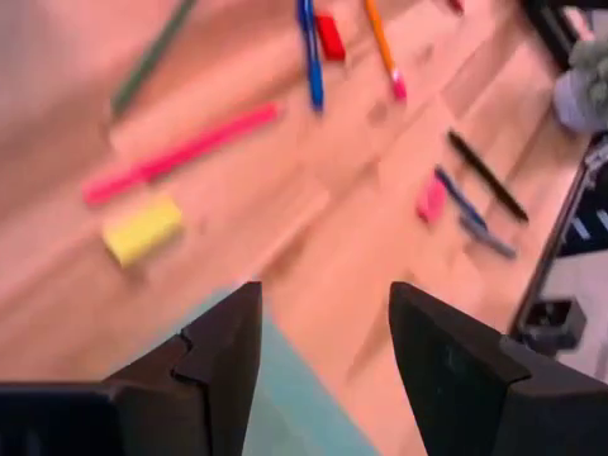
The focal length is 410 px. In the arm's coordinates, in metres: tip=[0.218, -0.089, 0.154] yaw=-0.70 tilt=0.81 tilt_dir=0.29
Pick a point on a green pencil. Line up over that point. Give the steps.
Green pencil: pixel (131, 86)
Where the gripper would land: (172, 335)
Error right in the picture ≈ -0.043 m
Error up in the picture ≈ 0.163 m
Picture right, in the arm's axes = (cos(yaw), sin(yaw)) = (cos(-0.70), sin(-0.70)) = (0.765, -0.644)
Picture up, in the arm's axes = (-sin(yaw), cos(yaw)) = (0.644, 0.765)
Move = error right × picture right + error up × picture up = -0.043 × (0.765, -0.644) + 0.163 × (0.644, 0.765) = (0.072, 0.152) m
Target = tip + move = (0.218, -0.089) + (0.072, 0.152) = (0.290, 0.063) m
Length of the move = √(0.072² + 0.152²) = 0.168 m
Already lined up (within 0.02 m)? 0.168 ≥ 0.02, so no
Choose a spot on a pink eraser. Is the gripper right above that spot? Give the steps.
Pink eraser: pixel (435, 195)
Where the gripper would land: (172, 335)
Error right in the picture ≈ 0.243 m
Error up in the picture ≈ 0.140 m
Picture right, in the arm's axes = (cos(yaw), sin(yaw)) = (cos(-0.70), sin(-0.70)) = (0.765, -0.644)
Picture up, in the arm's axes = (-sin(yaw), cos(yaw)) = (0.644, 0.765)
Move = error right × picture right + error up × picture up = 0.243 × (0.765, -0.644) + 0.140 × (0.644, 0.765) = (0.276, -0.049) m
Target = tip + move = (0.218, -0.089) + (0.276, -0.049) = (0.494, -0.138) m
Length of the move = √(0.276² + (-0.049)²) = 0.280 m
Lined up (within 0.02 m)? 0.280 ≥ 0.02, so no
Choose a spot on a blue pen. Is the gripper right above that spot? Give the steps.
Blue pen: pixel (468, 208)
Where the gripper would land: (172, 335)
Error right in the picture ≈ 0.290 m
Error up in the picture ≈ 0.134 m
Picture right, in the arm's axes = (cos(yaw), sin(yaw)) = (cos(-0.70), sin(-0.70)) = (0.765, -0.644)
Picture up, in the arm's axes = (-sin(yaw), cos(yaw)) = (0.644, 0.765)
Move = error right × picture right + error up × picture up = 0.290 × (0.765, -0.644) + 0.134 × (0.644, 0.765) = (0.308, -0.084) m
Target = tip + move = (0.218, -0.089) + (0.308, -0.084) = (0.526, -0.173) m
Length of the move = √(0.308² + (-0.084)²) = 0.319 m
Lined up (within 0.02 m)? 0.319 ≥ 0.02, so no
